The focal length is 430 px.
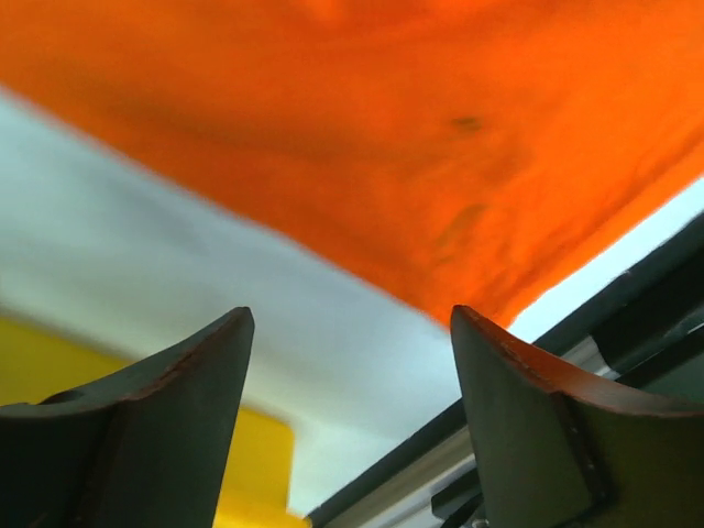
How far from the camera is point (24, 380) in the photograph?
173 mm

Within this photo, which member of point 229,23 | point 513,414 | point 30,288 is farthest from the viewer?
point 30,288

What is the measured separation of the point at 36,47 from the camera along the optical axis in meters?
0.13

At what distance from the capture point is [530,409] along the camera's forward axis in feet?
0.28

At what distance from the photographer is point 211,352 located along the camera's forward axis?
0.11 metres

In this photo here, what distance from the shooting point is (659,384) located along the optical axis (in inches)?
7.47

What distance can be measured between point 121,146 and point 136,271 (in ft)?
0.18

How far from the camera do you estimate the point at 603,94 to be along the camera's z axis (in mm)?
127

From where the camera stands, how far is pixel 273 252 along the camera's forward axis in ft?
0.55

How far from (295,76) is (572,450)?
11.6 cm

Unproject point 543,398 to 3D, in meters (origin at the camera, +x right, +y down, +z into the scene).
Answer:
(0.034, 0.025, 0.078)

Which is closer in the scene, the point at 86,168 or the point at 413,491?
the point at 86,168

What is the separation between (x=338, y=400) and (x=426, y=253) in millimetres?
101

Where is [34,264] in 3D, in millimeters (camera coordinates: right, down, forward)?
(-132, 0, 177)

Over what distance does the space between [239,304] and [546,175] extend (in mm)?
129

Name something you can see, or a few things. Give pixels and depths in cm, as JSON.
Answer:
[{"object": "orange shirt", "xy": [385, 132], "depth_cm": 13.7}]

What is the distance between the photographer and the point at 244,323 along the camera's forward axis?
14.2 centimetres

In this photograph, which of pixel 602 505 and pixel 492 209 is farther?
pixel 492 209
